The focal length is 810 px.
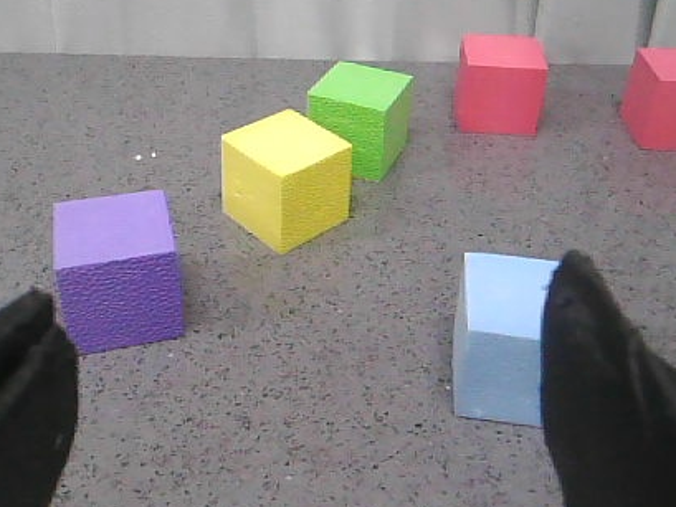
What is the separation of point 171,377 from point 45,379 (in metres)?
0.34

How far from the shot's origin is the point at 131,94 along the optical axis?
682 millimetres

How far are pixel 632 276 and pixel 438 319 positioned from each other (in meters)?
0.13

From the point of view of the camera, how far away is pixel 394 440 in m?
0.41

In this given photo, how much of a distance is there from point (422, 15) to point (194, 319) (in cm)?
40.3

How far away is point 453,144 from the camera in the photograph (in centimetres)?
63.7

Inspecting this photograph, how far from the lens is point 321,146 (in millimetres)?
508

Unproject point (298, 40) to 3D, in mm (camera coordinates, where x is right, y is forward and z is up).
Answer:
(-37, 743, 199)

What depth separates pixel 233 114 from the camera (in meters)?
0.66

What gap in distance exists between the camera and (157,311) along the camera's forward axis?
0.44 meters

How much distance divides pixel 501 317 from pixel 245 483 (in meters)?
0.14

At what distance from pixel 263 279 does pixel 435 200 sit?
0.484 feet

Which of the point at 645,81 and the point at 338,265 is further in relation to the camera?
the point at 645,81

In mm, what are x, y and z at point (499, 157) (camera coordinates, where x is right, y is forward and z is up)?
(125, 621, 74)

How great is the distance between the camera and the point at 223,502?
37.6 cm

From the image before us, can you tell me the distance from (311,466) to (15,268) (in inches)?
9.09

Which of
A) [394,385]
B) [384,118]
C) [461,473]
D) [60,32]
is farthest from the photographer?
[60,32]

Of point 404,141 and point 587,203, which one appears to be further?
point 404,141

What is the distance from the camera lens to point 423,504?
380 millimetres

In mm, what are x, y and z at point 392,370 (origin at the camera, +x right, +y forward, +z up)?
(29, 443, -62)

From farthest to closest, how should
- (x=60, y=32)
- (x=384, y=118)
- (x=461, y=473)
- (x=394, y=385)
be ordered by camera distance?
1. (x=60, y=32)
2. (x=384, y=118)
3. (x=394, y=385)
4. (x=461, y=473)

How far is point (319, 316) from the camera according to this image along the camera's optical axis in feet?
1.55

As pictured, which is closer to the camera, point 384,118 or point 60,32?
point 384,118
